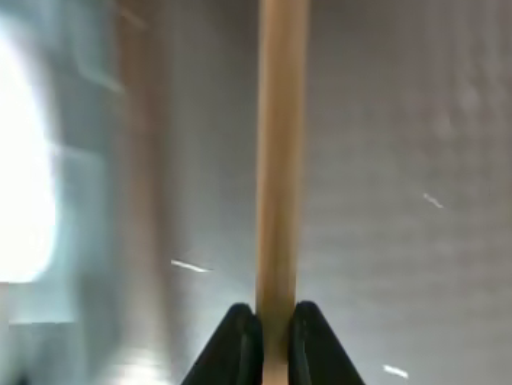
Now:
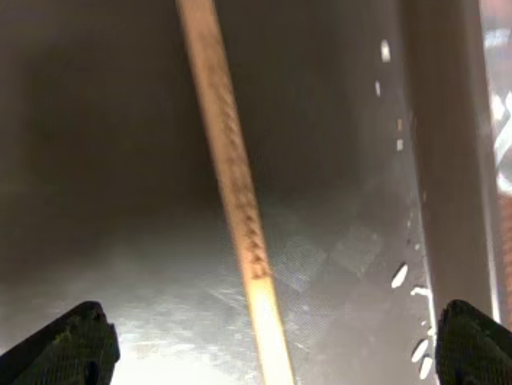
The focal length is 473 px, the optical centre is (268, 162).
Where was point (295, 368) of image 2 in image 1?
out of view
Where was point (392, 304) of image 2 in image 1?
out of view
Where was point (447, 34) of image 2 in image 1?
out of view
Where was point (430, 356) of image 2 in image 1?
out of view
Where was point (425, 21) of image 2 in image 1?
out of view
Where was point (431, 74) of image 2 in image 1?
out of view
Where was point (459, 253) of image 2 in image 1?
out of view
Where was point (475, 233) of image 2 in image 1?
out of view
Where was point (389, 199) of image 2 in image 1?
out of view
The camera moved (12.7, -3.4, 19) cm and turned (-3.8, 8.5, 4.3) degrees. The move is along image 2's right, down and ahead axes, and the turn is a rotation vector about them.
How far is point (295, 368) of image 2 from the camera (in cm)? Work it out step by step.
In image 1: out of view, so can't triangulate
Depth ≈ 12.7 cm
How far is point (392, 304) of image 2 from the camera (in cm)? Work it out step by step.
In image 1: out of view, so can't triangulate
Depth ≈ 13.2 cm
